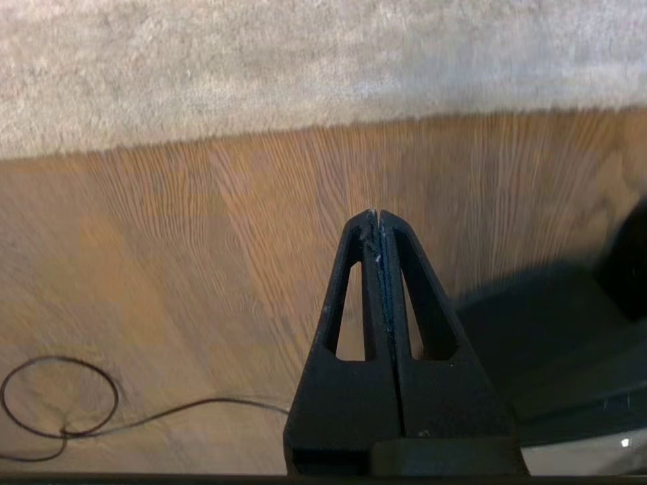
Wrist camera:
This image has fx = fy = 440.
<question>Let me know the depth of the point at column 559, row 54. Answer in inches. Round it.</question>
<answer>13 in.</answer>
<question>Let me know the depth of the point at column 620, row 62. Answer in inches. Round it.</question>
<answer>13 in.</answer>
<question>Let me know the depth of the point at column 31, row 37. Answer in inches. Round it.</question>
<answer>13 in.</answer>
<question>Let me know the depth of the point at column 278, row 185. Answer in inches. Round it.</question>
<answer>17 in.</answer>
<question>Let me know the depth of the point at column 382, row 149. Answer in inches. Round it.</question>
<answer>16 in.</answer>
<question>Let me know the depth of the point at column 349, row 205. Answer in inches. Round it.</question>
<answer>18 in.</answer>
